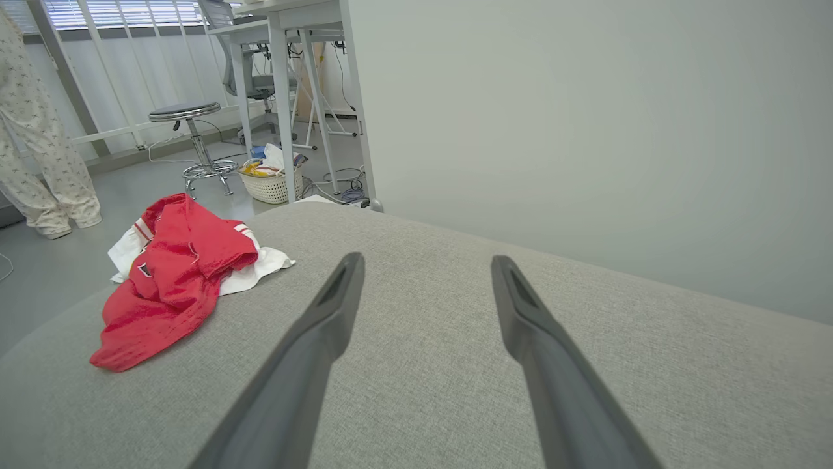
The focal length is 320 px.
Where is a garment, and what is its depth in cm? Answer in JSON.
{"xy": [175, 273], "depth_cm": 34.8}
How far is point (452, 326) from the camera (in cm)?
30.5
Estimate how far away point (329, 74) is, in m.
2.837
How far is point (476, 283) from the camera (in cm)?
35.9
